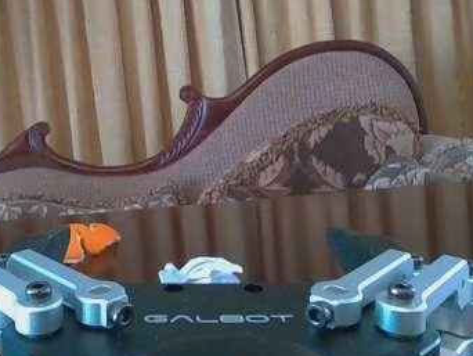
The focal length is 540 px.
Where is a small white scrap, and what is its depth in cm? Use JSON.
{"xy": [205, 268], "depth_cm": 43.5}
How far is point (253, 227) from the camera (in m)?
0.616
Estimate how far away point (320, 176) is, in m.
1.611
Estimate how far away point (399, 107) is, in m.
1.834
